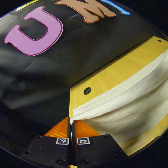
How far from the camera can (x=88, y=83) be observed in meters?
0.506

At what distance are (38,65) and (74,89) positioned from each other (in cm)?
32.1

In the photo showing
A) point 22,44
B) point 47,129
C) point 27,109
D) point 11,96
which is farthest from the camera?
point 47,129

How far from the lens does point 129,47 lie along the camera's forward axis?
1.492 feet

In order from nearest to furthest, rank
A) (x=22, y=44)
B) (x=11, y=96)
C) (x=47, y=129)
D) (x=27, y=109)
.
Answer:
1. (x=22, y=44)
2. (x=11, y=96)
3. (x=27, y=109)
4. (x=47, y=129)

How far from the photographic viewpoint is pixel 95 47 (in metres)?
0.420

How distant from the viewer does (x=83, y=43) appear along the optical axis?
0.384 m

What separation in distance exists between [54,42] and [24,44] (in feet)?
0.617

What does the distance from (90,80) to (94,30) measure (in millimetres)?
378

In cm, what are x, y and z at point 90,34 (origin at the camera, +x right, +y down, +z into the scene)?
(5.1, -33.2, 35.2)

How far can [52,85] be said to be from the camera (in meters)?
0.511

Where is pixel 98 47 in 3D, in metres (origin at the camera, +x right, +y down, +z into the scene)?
(0.103, -0.268, 0.422)

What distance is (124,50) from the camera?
0.463 m

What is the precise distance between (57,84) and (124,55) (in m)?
0.570

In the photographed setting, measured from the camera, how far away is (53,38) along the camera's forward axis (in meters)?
0.310

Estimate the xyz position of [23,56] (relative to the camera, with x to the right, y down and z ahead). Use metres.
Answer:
(-0.352, -0.198, 0.311)

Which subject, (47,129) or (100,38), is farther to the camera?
(47,129)

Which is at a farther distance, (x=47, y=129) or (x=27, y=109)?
(x=47, y=129)

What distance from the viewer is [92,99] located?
363 millimetres

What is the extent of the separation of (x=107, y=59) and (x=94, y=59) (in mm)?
103

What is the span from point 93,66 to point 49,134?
20.04 inches

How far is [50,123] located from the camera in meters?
0.618
